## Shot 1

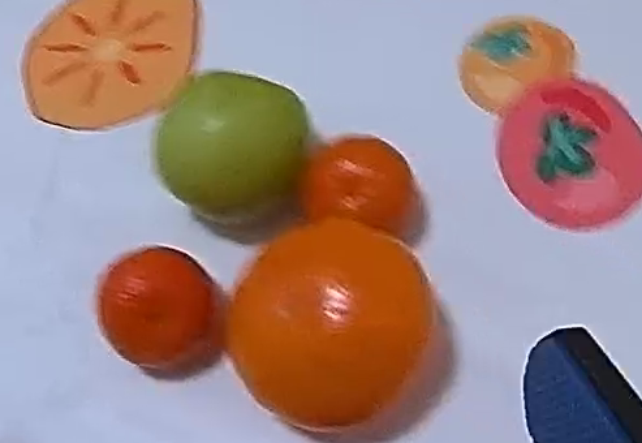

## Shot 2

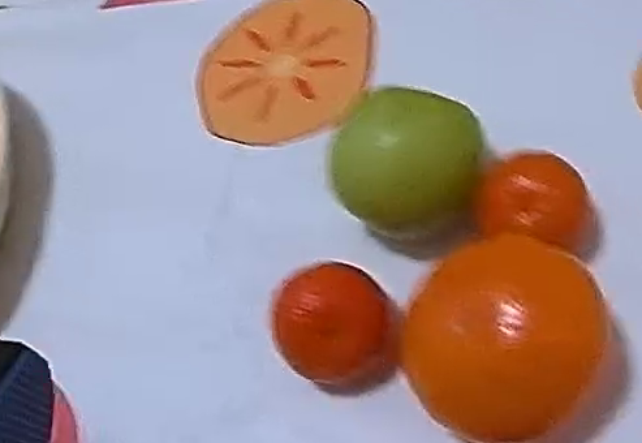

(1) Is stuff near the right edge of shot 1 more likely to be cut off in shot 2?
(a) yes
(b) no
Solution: (a)
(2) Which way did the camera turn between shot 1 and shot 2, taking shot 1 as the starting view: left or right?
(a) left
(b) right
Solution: (a)
